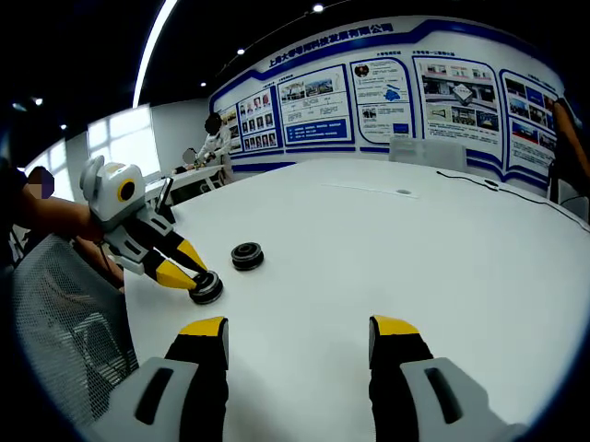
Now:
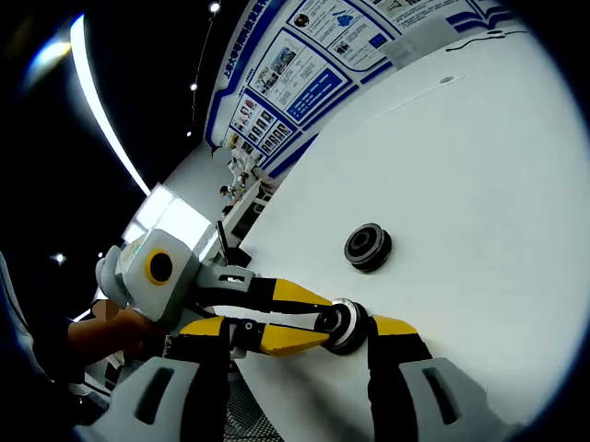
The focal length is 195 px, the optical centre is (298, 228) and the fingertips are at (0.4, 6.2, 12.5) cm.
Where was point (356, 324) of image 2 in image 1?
[213, 287]
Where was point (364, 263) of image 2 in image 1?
[237, 262]
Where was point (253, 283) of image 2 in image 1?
[170, 233]
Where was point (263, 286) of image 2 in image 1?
[174, 238]
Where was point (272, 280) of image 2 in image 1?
[181, 238]
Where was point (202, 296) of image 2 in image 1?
[134, 224]
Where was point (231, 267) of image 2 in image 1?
[161, 217]
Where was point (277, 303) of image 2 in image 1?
[178, 252]
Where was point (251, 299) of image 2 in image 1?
[163, 242]
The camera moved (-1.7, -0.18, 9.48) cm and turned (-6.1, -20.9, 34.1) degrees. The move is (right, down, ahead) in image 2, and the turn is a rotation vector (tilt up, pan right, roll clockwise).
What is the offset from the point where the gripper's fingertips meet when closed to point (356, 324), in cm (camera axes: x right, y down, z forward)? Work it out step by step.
Same point in image 1: (213, 287)
Lens distortion: too large to triangulate
Depth by eye: about 11.7 cm
Right of the camera: about 3.9 cm
Down from the camera: about 6.5 cm
Offset = (right, down, depth) - fingertips = (3.9, 6.5, 11.7) - (0.4, 6.2, 12.5) = (3.5, 0.3, -0.8) cm
If I closed now, would that point be between the fingertips? maybe
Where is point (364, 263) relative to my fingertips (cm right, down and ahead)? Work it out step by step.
Same point in image 1: (237, 262)
Lens distortion: too large to triangulate
Depth by eye: about 15.4 cm
Right of the camera: about 5.5 cm
Down from the camera: about 3.0 cm
Offset = (right, down, depth) - fingertips = (5.5, 3.0, 15.4) - (0.4, 6.2, 12.5) = (5.1, -3.2, 2.9) cm
If I closed now, would that point be between the fingertips? no
